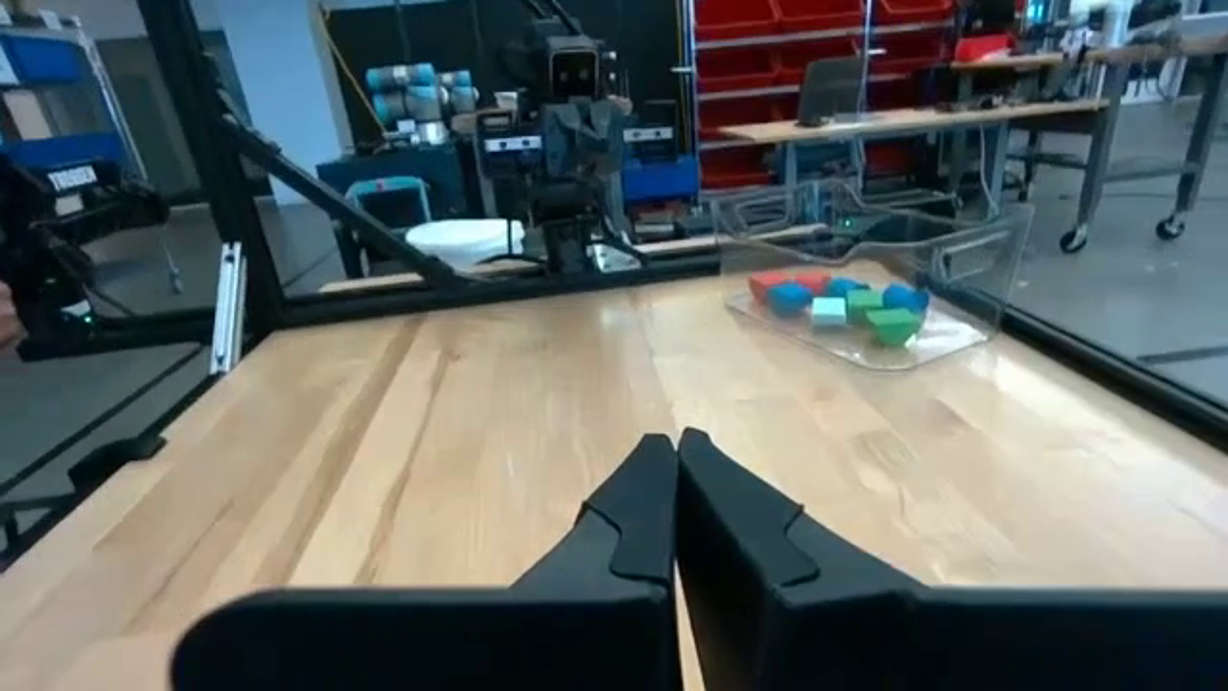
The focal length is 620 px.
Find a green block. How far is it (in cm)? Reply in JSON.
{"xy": [893, 323], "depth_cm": 51.8}
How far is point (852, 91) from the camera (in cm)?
352.4
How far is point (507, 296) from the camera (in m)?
0.743
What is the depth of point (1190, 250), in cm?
307.9
